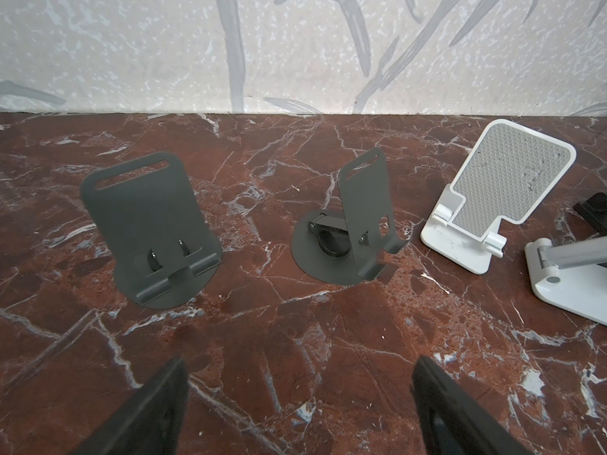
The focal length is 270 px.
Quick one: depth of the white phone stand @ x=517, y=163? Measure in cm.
22.1cm

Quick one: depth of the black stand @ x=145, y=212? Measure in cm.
17.2cm

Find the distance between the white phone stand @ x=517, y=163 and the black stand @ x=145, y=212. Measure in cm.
28.8cm

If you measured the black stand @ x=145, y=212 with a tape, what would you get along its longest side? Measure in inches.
4.3in

